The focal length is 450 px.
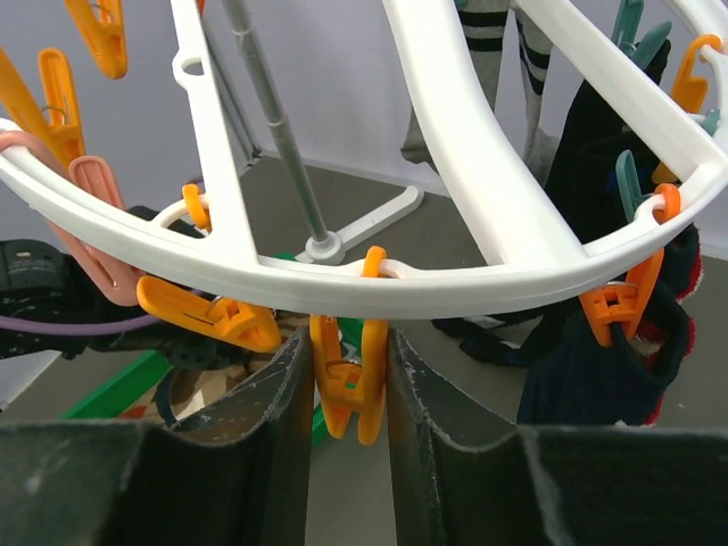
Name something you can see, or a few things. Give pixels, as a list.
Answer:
- dark navy sock (592, 381)
- white round plastic ring hanger (478, 280)

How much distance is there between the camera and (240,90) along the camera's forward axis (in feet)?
2.878

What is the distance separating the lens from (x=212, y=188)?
0.126m

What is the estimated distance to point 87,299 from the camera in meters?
0.328

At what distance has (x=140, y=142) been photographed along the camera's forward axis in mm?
782

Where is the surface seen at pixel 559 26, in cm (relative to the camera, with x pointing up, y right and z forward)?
(9.7, 7.6, 17.2)

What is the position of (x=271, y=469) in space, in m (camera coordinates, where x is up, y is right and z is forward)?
(-0.027, -0.013, 0.063)

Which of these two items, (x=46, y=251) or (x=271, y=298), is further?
(x=46, y=251)

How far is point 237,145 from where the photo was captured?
37.77 inches

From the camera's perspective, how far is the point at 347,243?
27.60 inches

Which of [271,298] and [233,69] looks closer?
[271,298]

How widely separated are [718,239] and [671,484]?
71.4 centimetres

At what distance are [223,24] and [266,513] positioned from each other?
885 millimetres

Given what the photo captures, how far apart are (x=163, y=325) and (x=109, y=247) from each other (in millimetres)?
297

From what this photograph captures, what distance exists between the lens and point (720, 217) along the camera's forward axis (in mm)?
570

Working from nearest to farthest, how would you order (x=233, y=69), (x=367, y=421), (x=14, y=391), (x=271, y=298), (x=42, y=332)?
(x=271, y=298) → (x=367, y=421) → (x=42, y=332) → (x=14, y=391) → (x=233, y=69)

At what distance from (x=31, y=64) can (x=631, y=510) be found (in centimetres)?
81.9

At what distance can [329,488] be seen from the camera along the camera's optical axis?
0.482 metres
